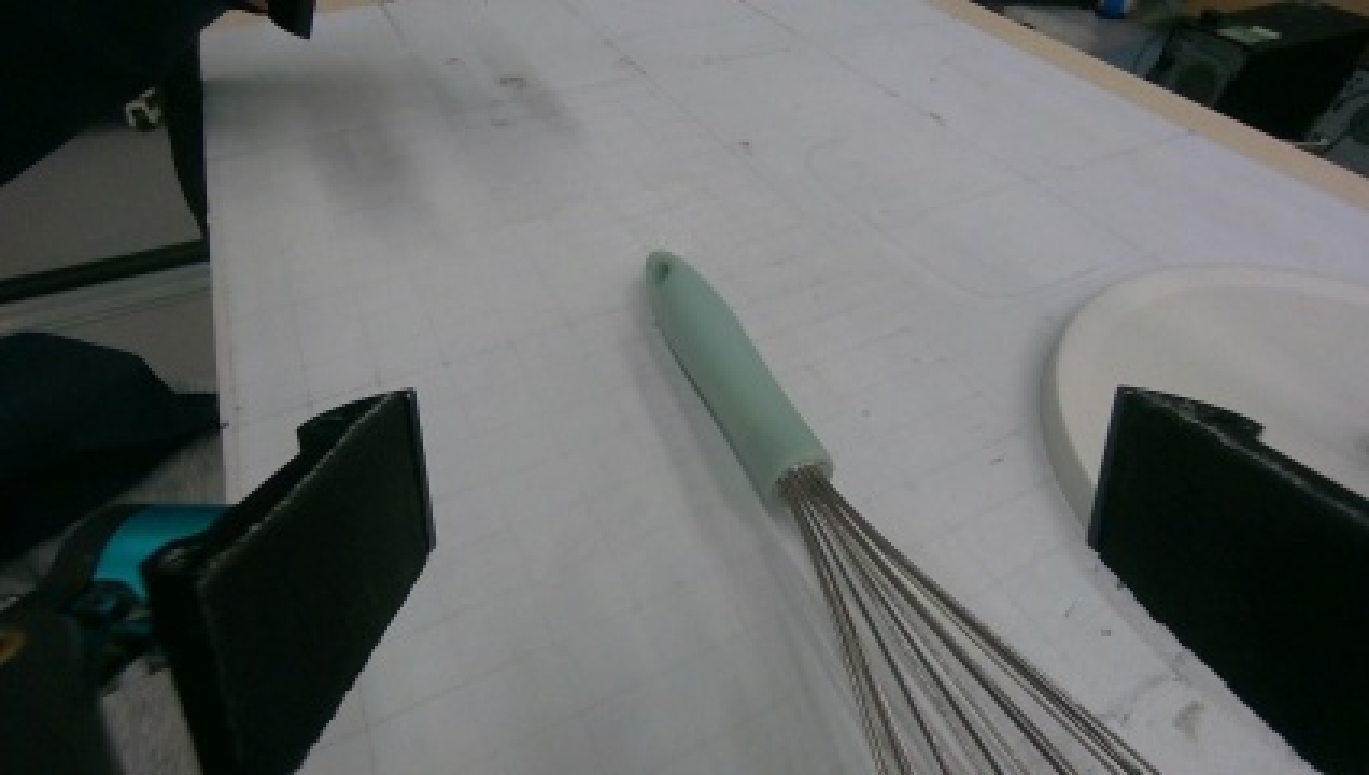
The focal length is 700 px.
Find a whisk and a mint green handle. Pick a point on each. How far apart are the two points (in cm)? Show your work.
Whisk: at (963, 708), depth ≈ 17.3 cm
Mint green handle: at (773, 440), depth ≈ 19.8 cm
Difference across the image ≈ 7.8 cm
Depth difference = 19.8 − 17.3 = 2.5 cm
Straight-line distance = √(difference across the image² + depth difference²) = √(7.8² + 2.5²) = 8.2 cm
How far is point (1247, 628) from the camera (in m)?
0.071
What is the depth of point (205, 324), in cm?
122.8
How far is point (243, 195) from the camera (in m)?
0.332
